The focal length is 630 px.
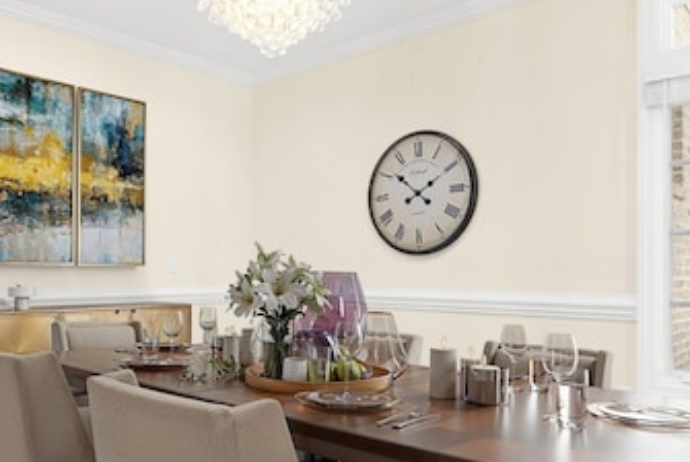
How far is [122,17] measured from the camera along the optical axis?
441 centimetres

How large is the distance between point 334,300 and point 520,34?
2.54 m

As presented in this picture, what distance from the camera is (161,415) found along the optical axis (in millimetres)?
1048

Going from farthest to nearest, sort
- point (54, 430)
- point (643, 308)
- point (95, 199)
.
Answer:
point (95, 199) > point (643, 308) > point (54, 430)

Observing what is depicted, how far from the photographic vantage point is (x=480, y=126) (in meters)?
4.35

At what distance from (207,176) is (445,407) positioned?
4.02 m

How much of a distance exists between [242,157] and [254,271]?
12.8ft

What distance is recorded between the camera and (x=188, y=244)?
5.14 metres

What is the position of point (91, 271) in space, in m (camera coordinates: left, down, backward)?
(1.88, 0.30, -4.44)

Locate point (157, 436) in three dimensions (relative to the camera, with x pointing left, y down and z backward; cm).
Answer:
(34, 37, -106)

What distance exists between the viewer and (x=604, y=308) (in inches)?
149

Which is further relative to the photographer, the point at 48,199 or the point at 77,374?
the point at 48,199

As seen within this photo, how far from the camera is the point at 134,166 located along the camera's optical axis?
185 inches

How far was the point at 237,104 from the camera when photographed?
5684 mm

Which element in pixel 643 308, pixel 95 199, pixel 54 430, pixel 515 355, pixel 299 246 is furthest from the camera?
pixel 299 246

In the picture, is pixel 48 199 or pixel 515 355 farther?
pixel 48 199

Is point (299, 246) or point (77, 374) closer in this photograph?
point (77, 374)

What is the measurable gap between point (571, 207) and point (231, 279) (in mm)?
2915

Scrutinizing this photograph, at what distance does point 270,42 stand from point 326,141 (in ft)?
7.21

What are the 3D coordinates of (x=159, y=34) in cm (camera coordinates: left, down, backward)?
(142, -148, -473)

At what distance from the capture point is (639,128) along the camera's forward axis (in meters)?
3.75

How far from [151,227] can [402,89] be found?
2.19 m

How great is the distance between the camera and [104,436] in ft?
3.83
